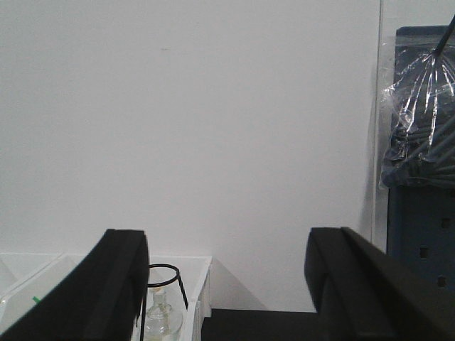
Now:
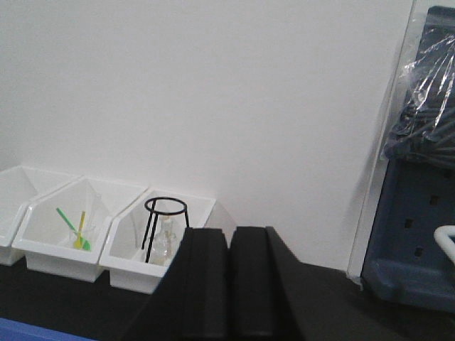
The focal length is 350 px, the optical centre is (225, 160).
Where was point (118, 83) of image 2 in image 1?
[92, 148]
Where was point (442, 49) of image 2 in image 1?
[419, 67]
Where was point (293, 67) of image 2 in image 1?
[272, 107]
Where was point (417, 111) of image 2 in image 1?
[408, 133]
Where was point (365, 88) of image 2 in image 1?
[349, 117]
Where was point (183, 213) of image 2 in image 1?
[176, 280]
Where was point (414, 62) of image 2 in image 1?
[393, 85]
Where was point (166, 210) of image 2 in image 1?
[158, 279]
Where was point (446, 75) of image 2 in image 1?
[429, 93]
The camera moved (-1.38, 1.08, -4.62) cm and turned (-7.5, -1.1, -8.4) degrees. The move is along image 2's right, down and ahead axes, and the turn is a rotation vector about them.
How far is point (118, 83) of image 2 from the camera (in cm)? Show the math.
Match in image 1: (92, 148)
Lens distortion: small
Corrected for the turn = (92, 148) rotated by (7.5, 1.1, 8.4) degrees = (104, 83)
Parallax in x = 104 - 118 = -14 px
Pixels from centre = 104 - 225 = -121 px
Depth = (focal length · move right - pixels from centre · move ahead) / parallax = (350 · (-1.38) - (-121) · (-4.62)) / (-14) = (-483 - 559.02) / (-14) = -1042.02 / (-14) = 74.4 cm
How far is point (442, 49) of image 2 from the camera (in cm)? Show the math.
Match in image 1: (419, 67)
Lens distortion: small
Corrected for the turn = (419, 67) rotated by (7.5, 1.1, 8.4) degrees = (451, 47)
Parallax in x = 451 - 442 = 9 px, too small to triangulate
Estimated depth ≈ 62.0 cm
